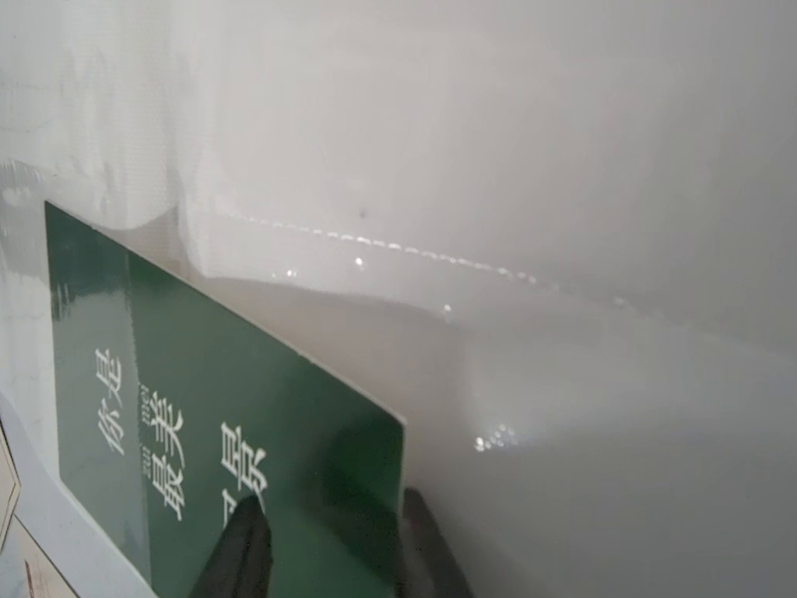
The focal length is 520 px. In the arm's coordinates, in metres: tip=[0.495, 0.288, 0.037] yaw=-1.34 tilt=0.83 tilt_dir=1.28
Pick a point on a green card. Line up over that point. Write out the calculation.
Green card: at (198, 415)
Going straight down, the gripper lands at: (342, 513)
Offset right in the picture ≈ -0.050 m
Offset up in the picture ≈ 0.002 m
Picture right, in the arm's axes = (cos(yaw), sin(yaw)) = (cos(-1.34), sin(-1.34)) = (0.229, -0.973)
Picture up, in the arm's axes = (-sin(yaw), cos(yaw)) = (0.973, 0.229)
Move = offset right × picture right + offset up × picture up = -0.050 × (0.229, -0.973) + 0.002 × (0.973, 0.229) = (-0.010, 0.049) m
Goal = tip + move = (0.495, 0.288) + (-0.010, 0.049) = (0.485, 0.337) m
Distance to move = √((-0.010)² + 0.049²) = 0.050 m
Lined up to begin with (within 0.02 m)? 0.050 ≥ 0.02, so no
